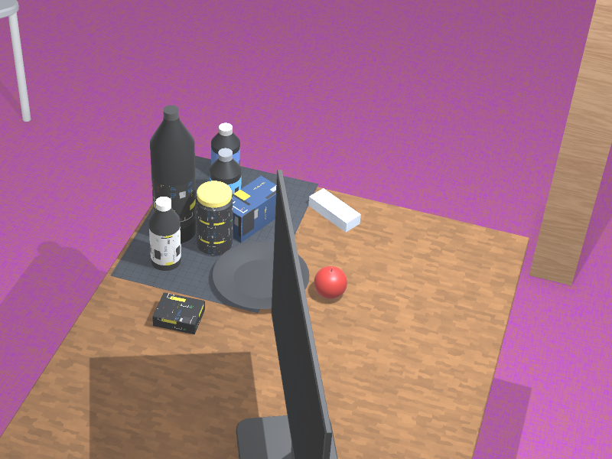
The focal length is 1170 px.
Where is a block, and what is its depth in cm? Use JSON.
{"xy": [334, 209], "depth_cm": 248.7}
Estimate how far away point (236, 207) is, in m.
2.407
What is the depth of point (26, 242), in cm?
362.0
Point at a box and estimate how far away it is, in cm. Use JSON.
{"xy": [178, 313], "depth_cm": 223.7}
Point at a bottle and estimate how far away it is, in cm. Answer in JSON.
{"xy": [174, 169], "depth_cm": 229.0}
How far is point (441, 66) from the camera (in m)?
4.459
